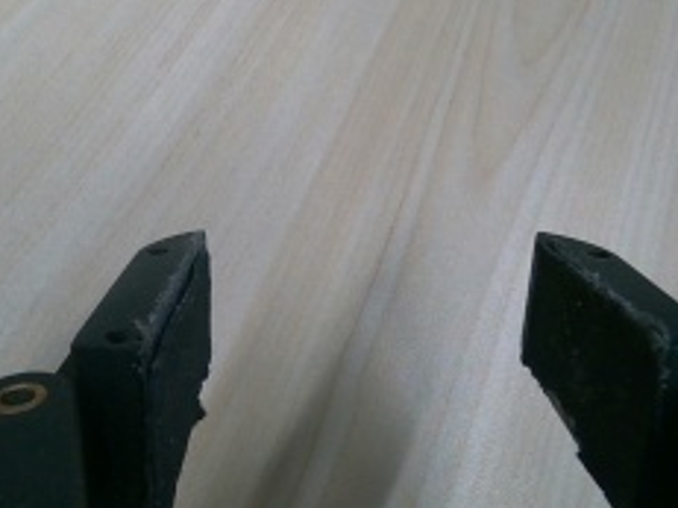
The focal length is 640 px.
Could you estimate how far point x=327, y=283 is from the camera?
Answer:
About 13.9cm.
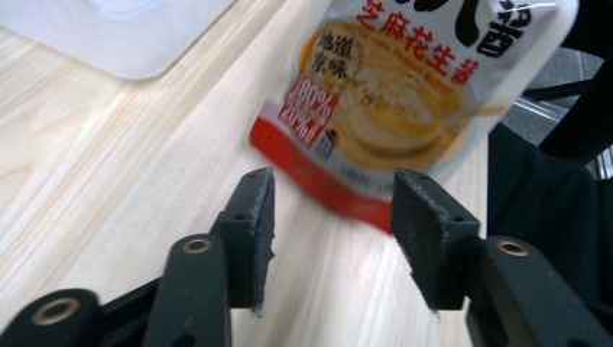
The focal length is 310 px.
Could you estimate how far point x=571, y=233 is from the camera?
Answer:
About 24.9cm.
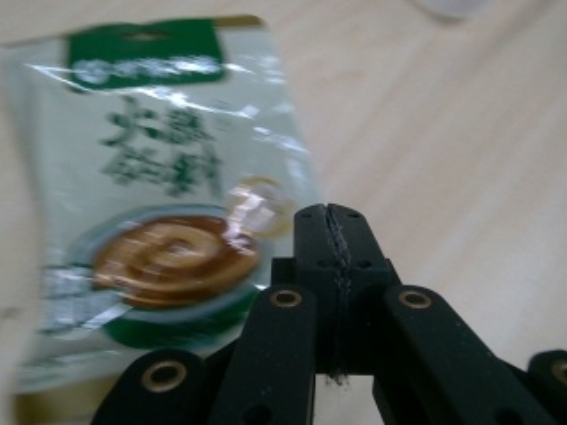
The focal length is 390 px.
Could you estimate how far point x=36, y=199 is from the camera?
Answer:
About 16.3cm.
